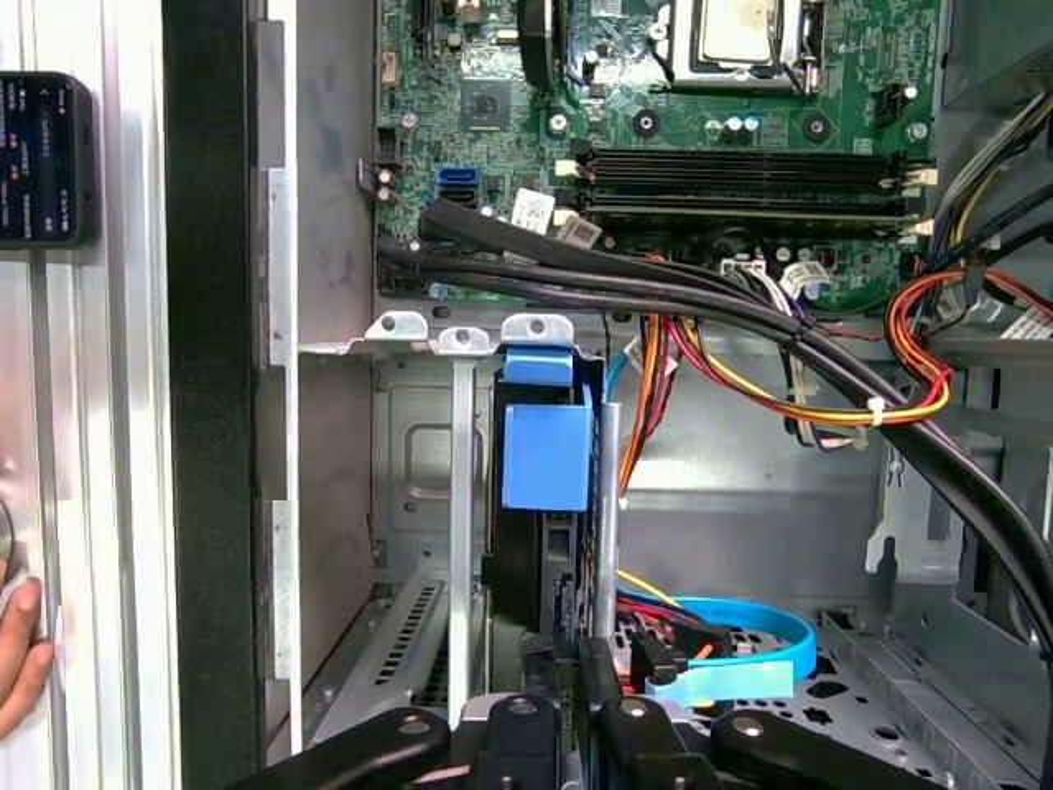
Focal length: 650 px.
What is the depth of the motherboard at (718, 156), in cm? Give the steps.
Actual span: about 24.3 cm
Opposite edges: (375, 156), (928, 156)
Span in the image = 928 - 375 = 553 px
Distance = focal length * actual span / span in the image = 650 * 24.3 / 553 = 28.6 cm
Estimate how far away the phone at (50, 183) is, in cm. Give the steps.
Actual span: about 7.9 cm
Opposite edges: (50, 73), (50, 247)
Span in the image = 247 - 73 = 174 px
Distance = focal length * actual span / span in the image = 650 * 7.9 / 174 = 29.5 cm
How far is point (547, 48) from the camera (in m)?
0.231
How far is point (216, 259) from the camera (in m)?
0.142
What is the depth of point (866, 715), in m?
0.238
